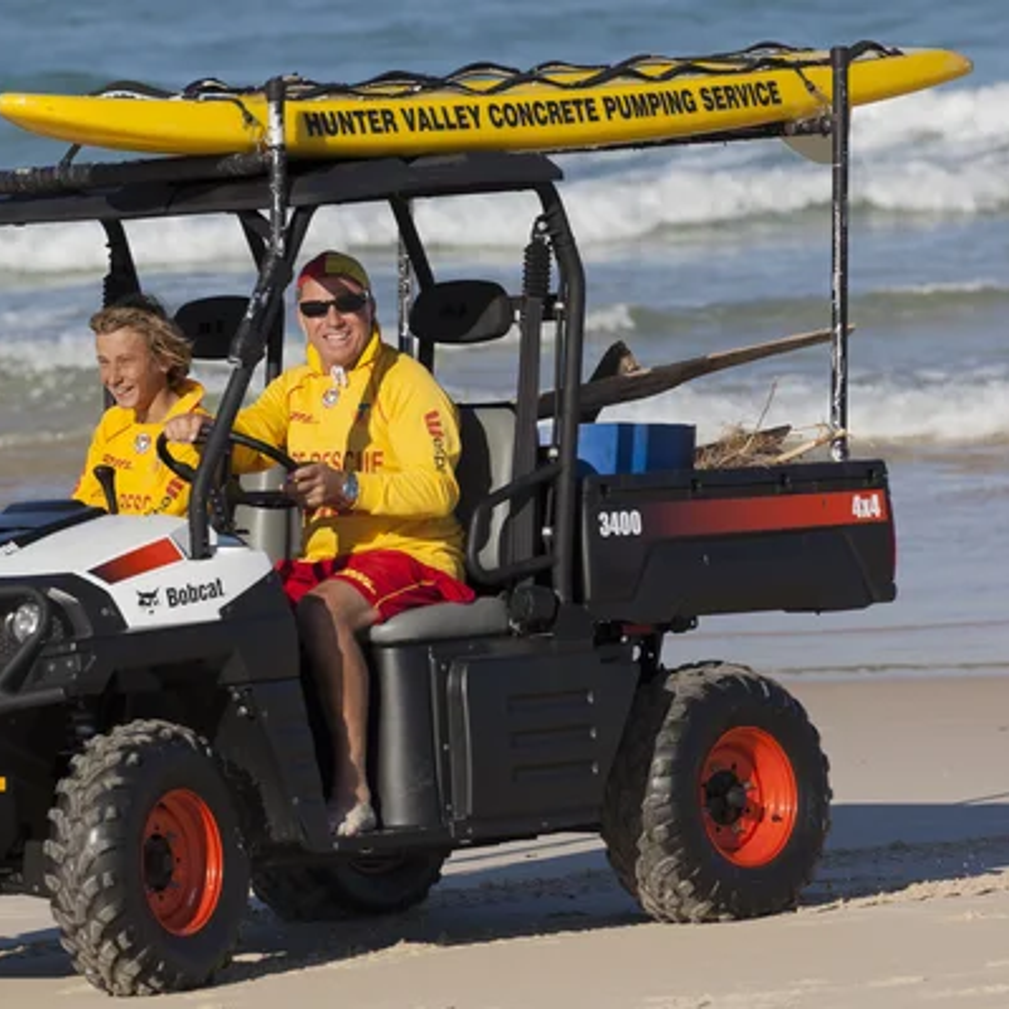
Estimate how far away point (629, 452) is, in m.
17.66
